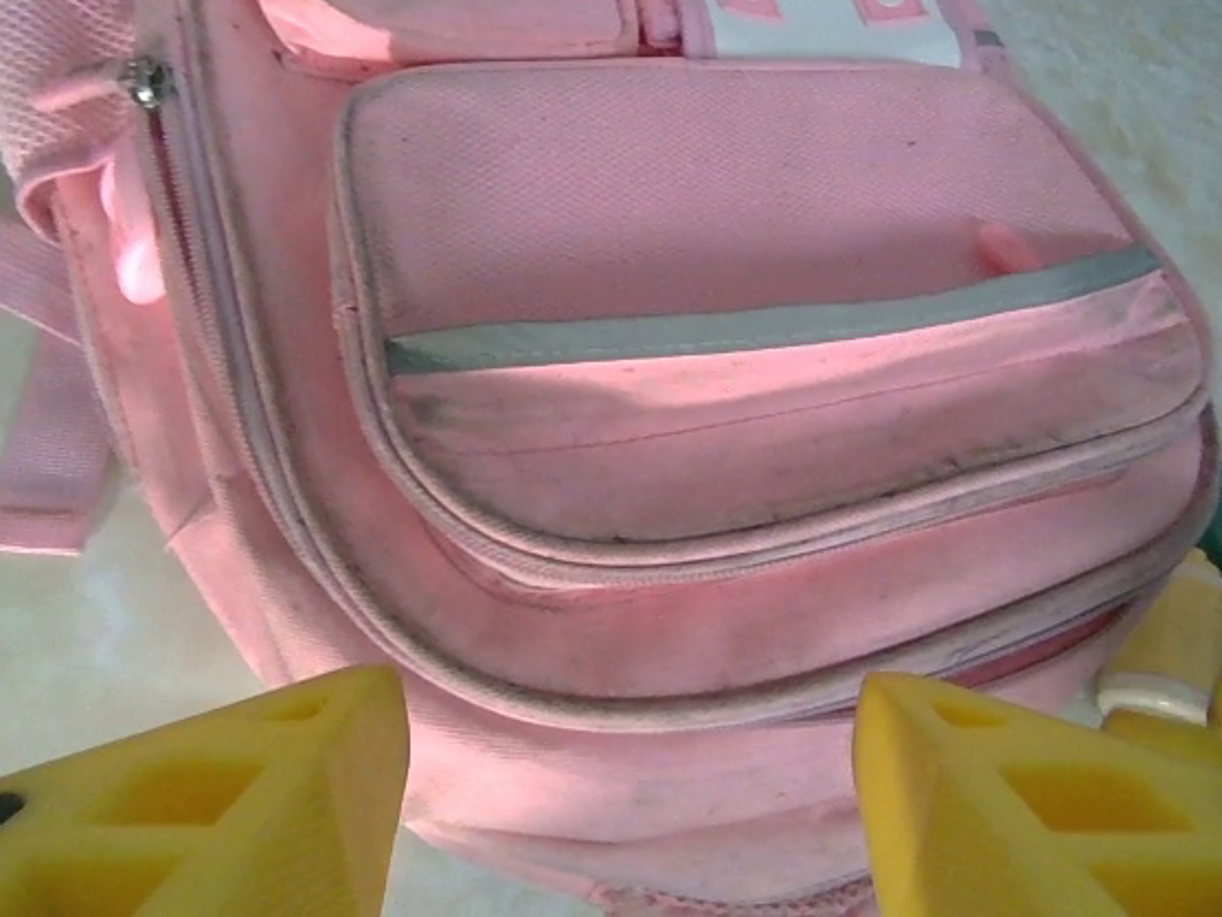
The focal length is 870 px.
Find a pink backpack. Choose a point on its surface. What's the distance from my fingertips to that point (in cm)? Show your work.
Where the fingertips would meet: pixel (631, 712), depth: about 9.4 cm
Pink backpack: pixel (722, 444), depth: about 18.4 cm
Ahead = object depth - fingertip depth = 18.4 - 9.4 = 9.0 cm
Right of the fingertips: about 2.0 cm
Down from the fingertips: about -2.4 cm
Total distance = sqrt(ahead^2 + right^2 + down^2) = sqrt(9.0^2 + 2.0^2 + (-2.4)^2) = 9.5 cm
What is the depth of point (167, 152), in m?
0.204
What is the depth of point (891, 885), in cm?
8.3
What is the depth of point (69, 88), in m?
0.221
